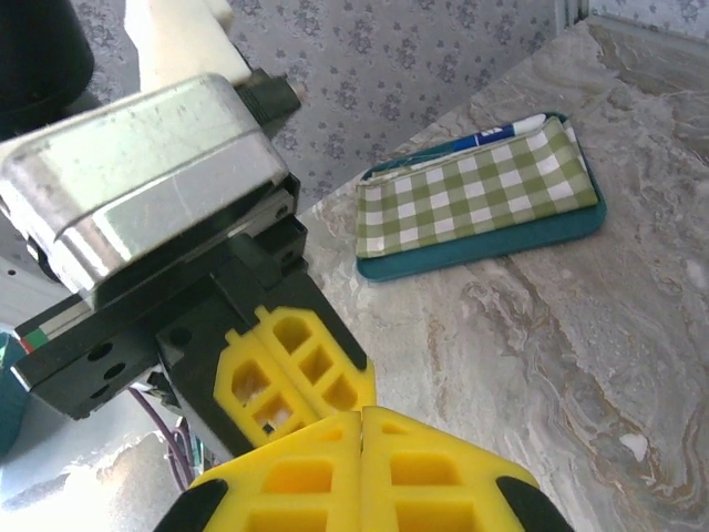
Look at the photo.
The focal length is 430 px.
Input: Figure out whether the point at (458,177) or the point at (17,389) is nearer the camera.
Output: Looks like the point at (458,177).
Input: Who is nearer to the camera, the point at (327,40) or the point at (201,147)?
Output: The point at (201,147), by the look of it.
Input: how far away is the point at (163,194) from the camera in this shot
Output: 2.7 inches, roughly.
Input: is the point at (494,297) further away than 30 inches from cam
Output: No
Input: Find the depth of the point at (193,118).
Output: Depth: 3.0 inches.
Input: The point at (494,297) to the point at (17,389), how far?
Output: Somewhere around 31.0 inches.
